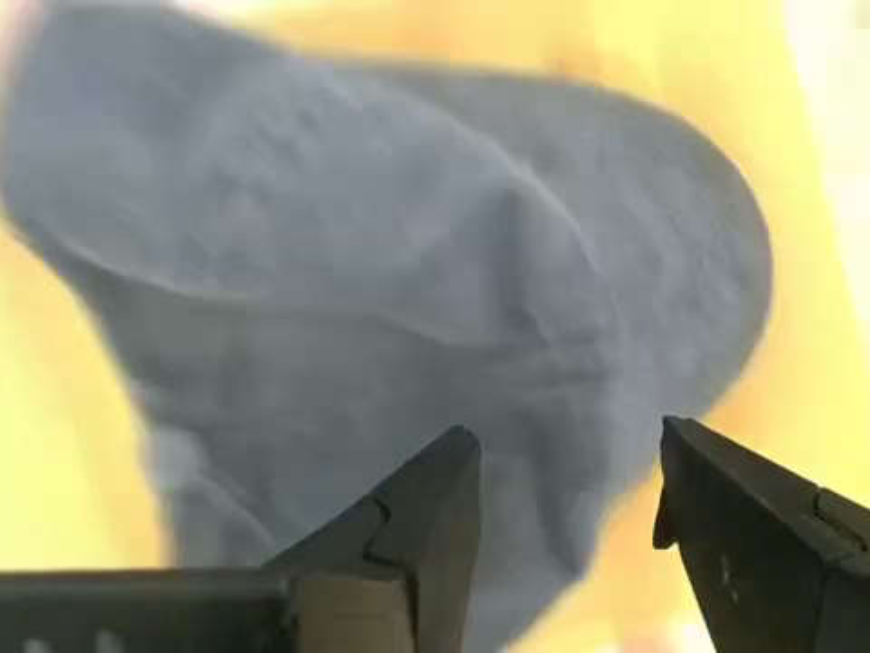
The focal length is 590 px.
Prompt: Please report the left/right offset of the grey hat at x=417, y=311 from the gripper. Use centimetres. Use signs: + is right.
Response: -4.2

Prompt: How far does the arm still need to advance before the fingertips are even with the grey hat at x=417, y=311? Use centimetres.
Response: 8.7

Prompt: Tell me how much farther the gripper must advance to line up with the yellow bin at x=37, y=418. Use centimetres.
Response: 7.9

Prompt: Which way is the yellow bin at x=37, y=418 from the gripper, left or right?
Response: left

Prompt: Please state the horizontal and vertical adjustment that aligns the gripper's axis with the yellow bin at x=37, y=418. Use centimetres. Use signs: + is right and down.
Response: -17.2, 3.9

